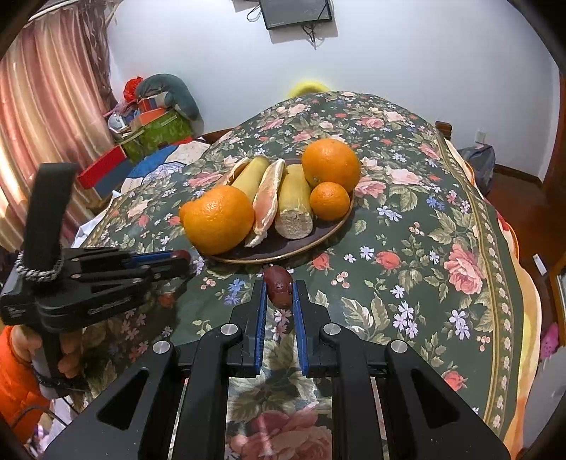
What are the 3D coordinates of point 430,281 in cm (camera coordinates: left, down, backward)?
(-13.7, 4.1, -15.6)

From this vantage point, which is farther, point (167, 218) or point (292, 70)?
point (292, 70)

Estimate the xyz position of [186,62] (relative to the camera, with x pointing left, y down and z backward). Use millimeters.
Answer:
(670, -1293, -1162)

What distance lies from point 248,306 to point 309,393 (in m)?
0.078

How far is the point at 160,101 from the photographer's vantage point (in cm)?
125.6

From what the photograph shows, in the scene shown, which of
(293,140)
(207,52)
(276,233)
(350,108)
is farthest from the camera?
(207,52)

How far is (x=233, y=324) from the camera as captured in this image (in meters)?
0.080

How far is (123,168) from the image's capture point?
0.930 metres

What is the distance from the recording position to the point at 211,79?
1256 millimetres

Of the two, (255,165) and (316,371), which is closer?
(316,371)

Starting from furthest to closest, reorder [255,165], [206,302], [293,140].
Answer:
[293,140] > [255,165] > [206,302]

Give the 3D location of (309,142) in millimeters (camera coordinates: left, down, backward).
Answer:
(-63, -176, -390)

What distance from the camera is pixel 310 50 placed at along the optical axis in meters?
0.970

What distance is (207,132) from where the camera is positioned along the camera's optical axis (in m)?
1.607

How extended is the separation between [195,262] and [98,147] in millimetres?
1793

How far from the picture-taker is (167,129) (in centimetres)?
135.0

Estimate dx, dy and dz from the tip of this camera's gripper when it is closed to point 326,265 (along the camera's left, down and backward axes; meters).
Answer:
(-0.041, -0.010, -0.052)

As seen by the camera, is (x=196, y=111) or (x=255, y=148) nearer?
(x=255, y=148)

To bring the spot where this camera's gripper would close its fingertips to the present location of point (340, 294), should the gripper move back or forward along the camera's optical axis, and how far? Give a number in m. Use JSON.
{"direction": "forward", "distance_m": 0.030}

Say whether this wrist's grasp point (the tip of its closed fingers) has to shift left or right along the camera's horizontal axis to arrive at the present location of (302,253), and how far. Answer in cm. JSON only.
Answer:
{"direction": "right", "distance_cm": 2.3}

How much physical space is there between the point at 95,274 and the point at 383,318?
0.211 m

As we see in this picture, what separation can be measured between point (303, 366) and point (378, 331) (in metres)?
0.092

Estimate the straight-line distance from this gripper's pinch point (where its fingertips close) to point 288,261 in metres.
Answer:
0.068

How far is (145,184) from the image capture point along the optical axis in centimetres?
44.0

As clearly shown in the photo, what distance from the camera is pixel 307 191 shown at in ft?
0.720

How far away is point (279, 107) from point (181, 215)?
1.600ft

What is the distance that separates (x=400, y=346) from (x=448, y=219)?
21.3 cm
